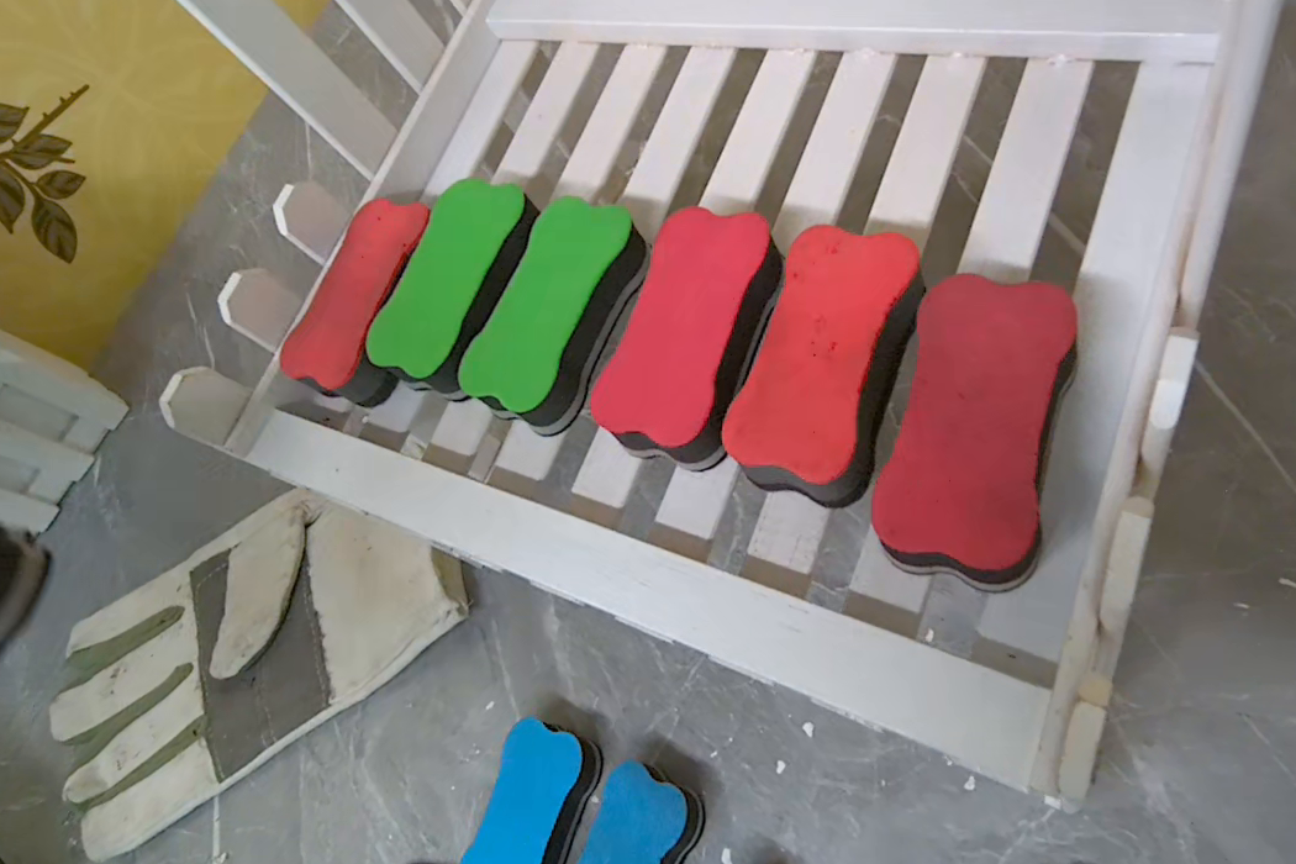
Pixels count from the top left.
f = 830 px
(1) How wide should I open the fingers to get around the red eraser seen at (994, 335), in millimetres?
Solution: 33 mm.
